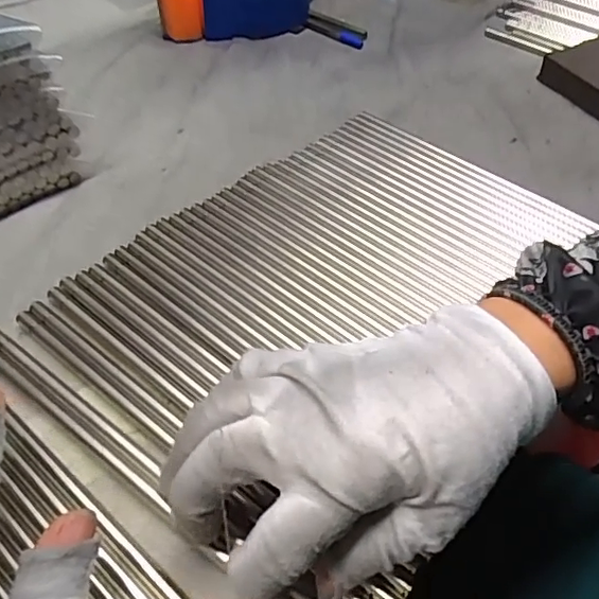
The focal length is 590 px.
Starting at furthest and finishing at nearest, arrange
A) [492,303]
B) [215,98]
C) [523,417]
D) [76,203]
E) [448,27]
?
[448,27] > [215,98] > [76,203] > [492,303] > [523,417]

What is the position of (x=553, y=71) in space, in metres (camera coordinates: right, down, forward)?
(0.222, -0.199, 0.497)

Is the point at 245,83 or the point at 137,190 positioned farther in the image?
the point at 245,83

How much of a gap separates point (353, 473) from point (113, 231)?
233 mm

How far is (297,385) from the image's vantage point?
0.737 ft

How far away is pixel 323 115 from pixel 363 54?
0.116 metres

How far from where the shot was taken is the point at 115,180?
0.400 meters

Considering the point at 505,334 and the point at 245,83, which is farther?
the point at 245,83

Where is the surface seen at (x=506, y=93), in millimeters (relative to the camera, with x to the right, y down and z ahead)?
(181, -180, 500)

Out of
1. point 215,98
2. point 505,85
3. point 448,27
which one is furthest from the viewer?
point 448,27

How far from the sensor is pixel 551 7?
23.45 inches

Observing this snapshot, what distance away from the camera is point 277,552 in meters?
0.197

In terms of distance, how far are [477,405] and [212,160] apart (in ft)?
0.901

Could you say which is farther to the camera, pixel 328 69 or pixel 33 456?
pixel 328 69

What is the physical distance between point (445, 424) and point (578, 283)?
0.083 metres

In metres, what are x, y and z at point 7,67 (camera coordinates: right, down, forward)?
(-0.155, -0.124, 0.317)

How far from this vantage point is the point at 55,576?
0.195 m

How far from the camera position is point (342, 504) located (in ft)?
0.652

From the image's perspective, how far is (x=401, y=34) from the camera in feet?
1.818

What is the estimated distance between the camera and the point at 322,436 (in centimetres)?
21.0

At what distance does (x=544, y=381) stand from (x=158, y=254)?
0.732ft

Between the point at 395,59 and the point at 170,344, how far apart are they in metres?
0.356

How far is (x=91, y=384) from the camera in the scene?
291 mm
